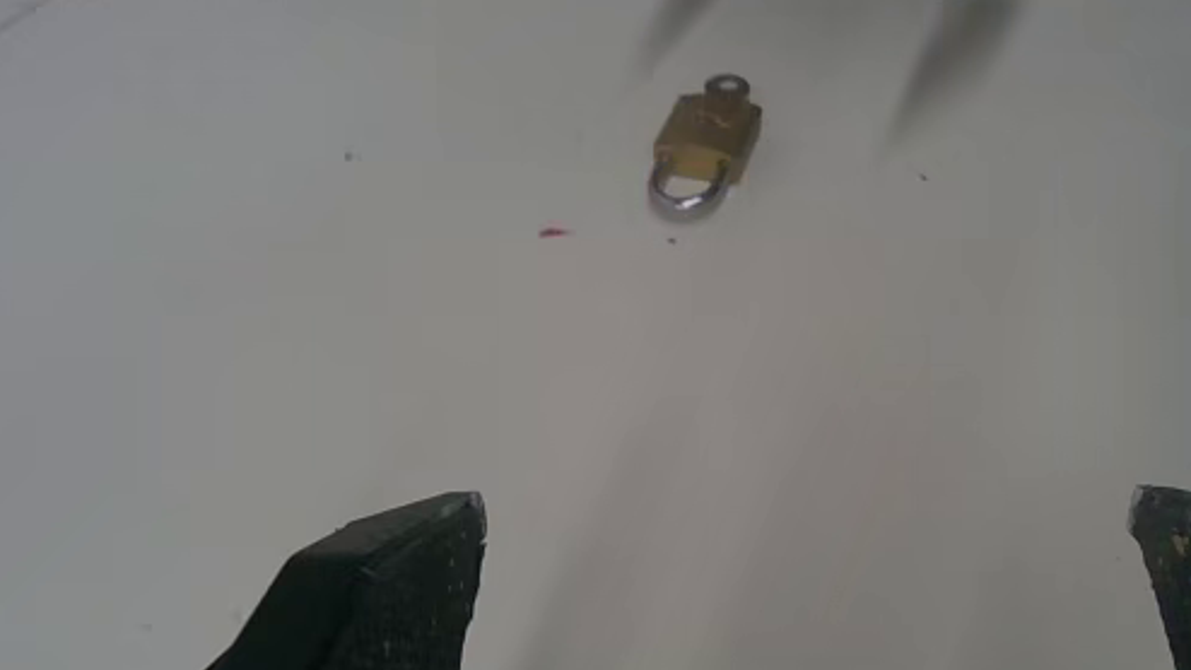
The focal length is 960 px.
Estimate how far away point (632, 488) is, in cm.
19.1
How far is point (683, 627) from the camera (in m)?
0.17
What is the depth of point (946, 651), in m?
0.17
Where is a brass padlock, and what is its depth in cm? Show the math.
Location: (707, 140)
Endpoints: (663, 126), (743, 165)
Apparent size = sqrt((743 - 663)**2 + (165 - 126)**2) = 89 px
Physical size ~ 2.3 cm
Distance from the camera = focal length * physical size / apparent size = 960 * 2.3 / 89 = 24.8 cm
